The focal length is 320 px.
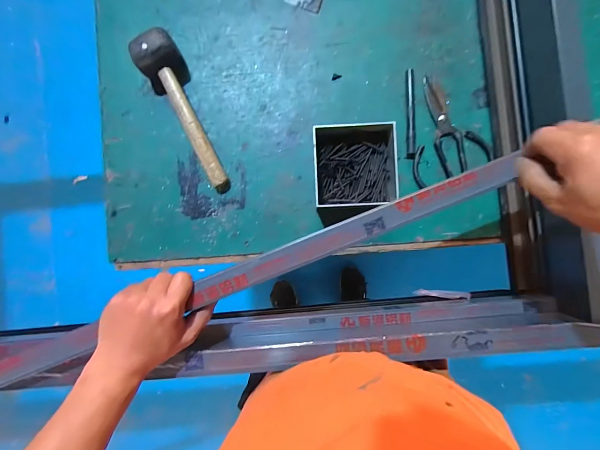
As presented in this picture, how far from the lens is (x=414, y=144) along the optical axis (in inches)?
20.10

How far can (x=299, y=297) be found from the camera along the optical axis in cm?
121.8

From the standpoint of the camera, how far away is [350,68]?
525mm

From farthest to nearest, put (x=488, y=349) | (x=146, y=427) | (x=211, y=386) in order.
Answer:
(x=211, y=386) > (x=146, y=427) > (x=488, y=349)

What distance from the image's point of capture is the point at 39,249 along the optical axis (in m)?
1.274

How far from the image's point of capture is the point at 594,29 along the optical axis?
0.498 m

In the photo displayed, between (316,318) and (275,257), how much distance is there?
131mm

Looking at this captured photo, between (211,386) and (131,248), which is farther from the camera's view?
(211,386)

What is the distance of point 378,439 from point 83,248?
1.538m

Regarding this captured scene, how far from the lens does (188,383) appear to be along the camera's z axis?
4.274 feet

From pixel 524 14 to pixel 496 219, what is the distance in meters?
0.295

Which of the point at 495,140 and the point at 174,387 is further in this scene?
the point at 174,387

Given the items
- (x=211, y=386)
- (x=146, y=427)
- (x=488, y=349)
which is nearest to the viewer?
(x=488, y=349)

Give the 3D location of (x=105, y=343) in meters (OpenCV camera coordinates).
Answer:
(-0.214, 0.130, 0.346)

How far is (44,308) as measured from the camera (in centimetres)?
135.6

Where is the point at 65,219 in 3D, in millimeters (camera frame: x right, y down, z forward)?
(-1024, -23, 1376)

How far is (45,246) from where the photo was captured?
131.1 cm

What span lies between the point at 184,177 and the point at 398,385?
43.7 cm

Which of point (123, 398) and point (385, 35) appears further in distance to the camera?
point (385, 35)

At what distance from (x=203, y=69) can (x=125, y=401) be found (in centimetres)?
49.5

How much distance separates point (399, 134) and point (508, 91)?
17.5 cm

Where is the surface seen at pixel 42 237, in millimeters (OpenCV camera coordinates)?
(-1062, 53, 1299)

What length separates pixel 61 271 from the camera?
1323mm
